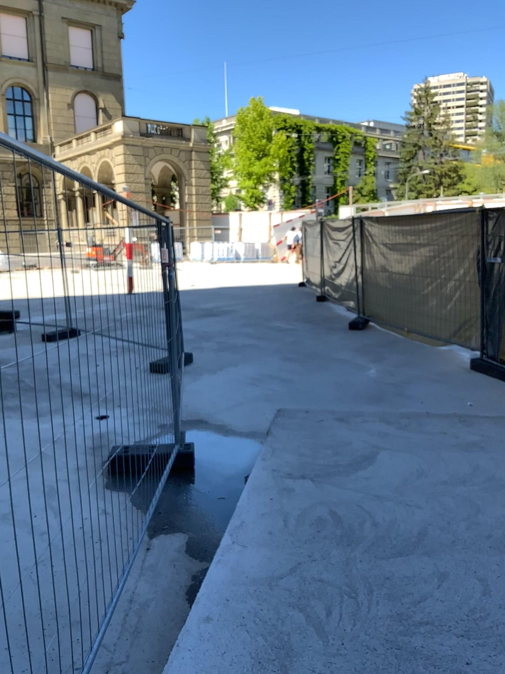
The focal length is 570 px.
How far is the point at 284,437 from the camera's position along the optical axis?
16.0ft

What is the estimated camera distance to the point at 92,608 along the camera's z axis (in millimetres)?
2717

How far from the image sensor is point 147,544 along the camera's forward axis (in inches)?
133

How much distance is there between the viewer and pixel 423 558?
285 centimetres

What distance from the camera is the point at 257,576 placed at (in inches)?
106

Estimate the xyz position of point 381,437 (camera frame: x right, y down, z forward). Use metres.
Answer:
(1.08, 0.86, 4.77)

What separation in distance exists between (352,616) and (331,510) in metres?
1.03

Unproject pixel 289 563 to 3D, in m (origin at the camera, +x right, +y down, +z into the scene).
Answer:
(0.18, 1.13, 2.82)

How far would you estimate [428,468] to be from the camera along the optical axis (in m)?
4.07

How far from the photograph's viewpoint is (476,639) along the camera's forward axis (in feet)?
7.40

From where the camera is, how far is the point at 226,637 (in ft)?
7.43

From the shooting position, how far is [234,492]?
4031 millimetres

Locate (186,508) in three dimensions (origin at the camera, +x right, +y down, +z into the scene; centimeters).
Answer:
(-45, 117, 384)

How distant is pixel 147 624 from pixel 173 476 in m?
1.69
